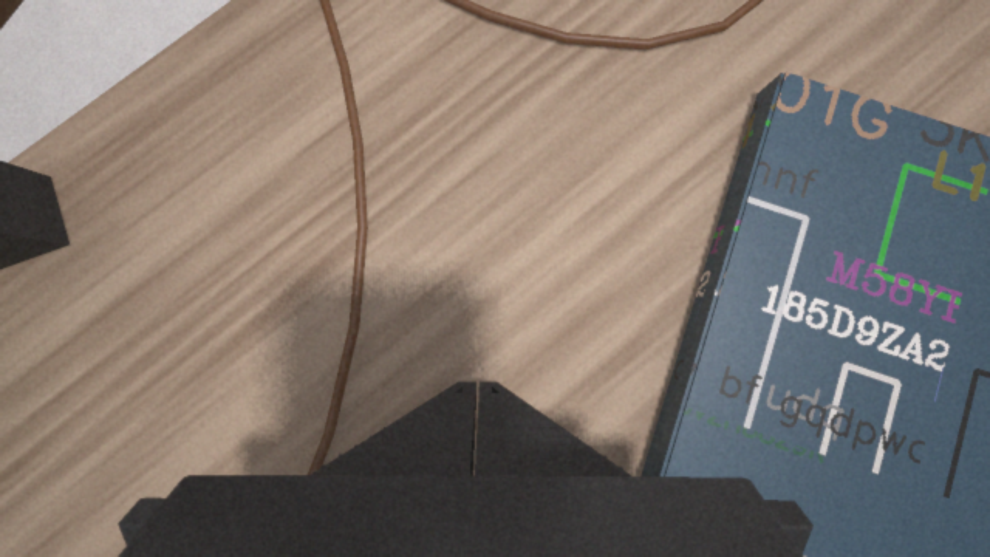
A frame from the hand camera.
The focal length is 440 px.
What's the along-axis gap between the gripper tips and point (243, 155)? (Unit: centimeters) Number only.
5.2
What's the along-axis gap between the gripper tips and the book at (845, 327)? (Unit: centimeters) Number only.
1.1
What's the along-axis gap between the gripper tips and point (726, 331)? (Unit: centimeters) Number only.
1.1
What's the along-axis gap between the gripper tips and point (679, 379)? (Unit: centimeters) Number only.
1.1
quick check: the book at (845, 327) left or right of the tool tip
right
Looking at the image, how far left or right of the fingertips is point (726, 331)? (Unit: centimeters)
right 7.3
